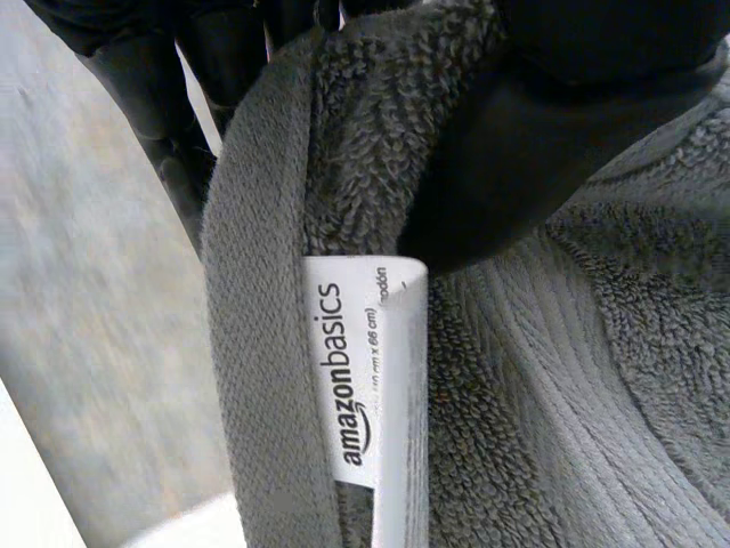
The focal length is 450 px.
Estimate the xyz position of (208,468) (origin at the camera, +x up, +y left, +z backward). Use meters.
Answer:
(-0.218, 0.180, -0.508)

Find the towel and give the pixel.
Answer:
[548, 376]

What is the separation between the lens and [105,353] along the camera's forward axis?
0.47 meters

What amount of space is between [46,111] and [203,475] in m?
0.42

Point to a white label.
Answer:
(365, 376)

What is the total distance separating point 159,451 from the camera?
0.49m

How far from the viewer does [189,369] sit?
19.57 inches

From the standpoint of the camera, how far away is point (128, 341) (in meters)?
0.48

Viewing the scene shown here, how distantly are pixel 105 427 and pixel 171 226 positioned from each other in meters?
0.23

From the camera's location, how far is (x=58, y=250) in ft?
1.50

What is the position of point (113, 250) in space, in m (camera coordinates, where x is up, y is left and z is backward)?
(0.029, 0.267, -0.471)

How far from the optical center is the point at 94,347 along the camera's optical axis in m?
0.47

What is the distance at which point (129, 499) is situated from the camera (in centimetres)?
48.9

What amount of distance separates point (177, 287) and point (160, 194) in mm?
101

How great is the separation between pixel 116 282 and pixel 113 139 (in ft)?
0.49

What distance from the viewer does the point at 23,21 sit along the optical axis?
17.25 inches
